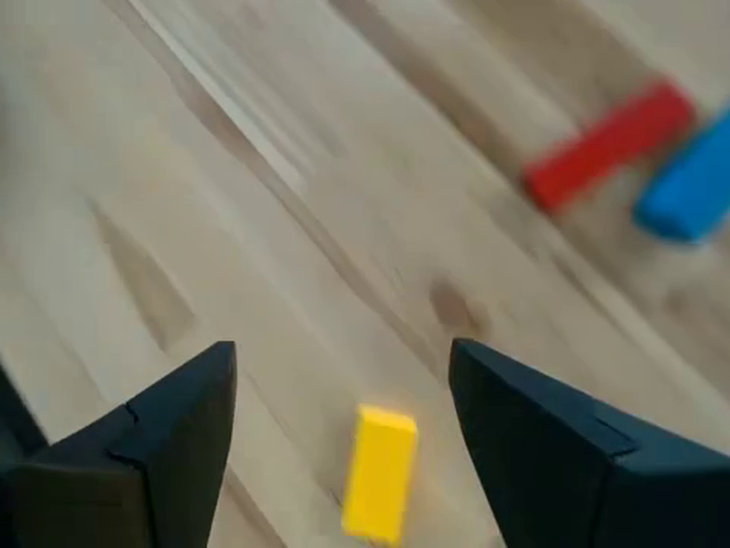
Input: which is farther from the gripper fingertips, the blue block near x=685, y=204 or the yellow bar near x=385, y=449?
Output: The blue block.
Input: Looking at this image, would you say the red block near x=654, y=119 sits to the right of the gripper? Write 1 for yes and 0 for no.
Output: 1
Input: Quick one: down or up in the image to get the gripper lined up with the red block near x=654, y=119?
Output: Up.
